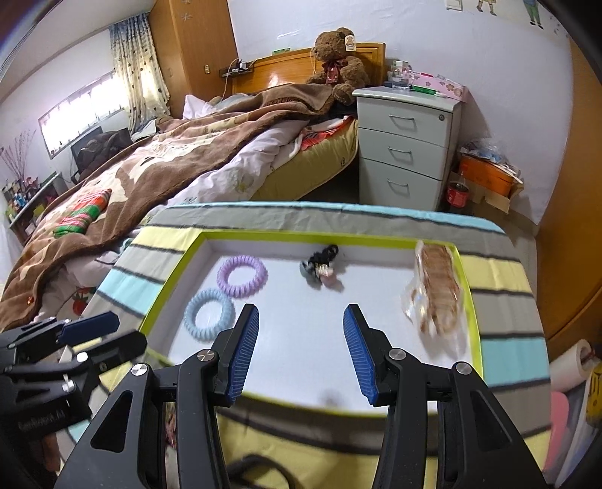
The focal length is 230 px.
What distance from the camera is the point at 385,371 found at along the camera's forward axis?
7.2cm

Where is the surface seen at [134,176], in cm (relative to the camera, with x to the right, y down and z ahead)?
(-67.3, -31.1, 73.8)

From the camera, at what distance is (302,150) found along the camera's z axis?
78.0cm

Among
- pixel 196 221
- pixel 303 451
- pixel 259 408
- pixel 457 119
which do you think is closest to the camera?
pixel 303 451

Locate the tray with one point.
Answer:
[339,401]

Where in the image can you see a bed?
(169, 158)

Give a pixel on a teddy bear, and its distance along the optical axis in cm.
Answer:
(339, 60), 80.7 cm

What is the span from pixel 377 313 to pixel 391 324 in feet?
0.054

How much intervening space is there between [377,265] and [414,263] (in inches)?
1.50

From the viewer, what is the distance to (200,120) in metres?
1.153

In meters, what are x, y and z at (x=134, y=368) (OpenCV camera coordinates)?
(-0.061, 0.043, 0.062)

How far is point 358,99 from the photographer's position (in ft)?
2.464

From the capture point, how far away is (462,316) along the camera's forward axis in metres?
0.154

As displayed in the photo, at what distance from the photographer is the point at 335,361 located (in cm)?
16.6

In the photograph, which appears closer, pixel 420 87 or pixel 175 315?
pixel 175 315

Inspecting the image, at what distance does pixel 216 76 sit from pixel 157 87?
2.684 ft

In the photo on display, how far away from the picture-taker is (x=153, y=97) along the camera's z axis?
5.657ft

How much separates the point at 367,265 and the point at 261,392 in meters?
0.155

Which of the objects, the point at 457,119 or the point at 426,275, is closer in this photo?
the point at 426,275

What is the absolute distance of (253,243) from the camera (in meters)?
0.249
